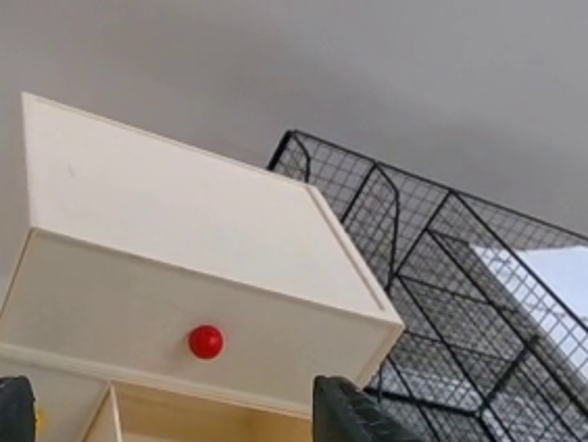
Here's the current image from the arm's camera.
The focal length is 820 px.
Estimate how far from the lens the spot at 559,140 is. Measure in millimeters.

Its depth is about 915 millimeters.

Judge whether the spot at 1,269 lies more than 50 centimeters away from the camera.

No

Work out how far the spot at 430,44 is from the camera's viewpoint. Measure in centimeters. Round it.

Its depth is about 81 centimeters.

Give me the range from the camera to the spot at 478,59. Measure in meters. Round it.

I'd say 0.83 meters.

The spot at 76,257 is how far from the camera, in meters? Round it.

0.40 meters.

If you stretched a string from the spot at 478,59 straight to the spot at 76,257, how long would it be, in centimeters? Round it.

I'd say 55 centimeters.

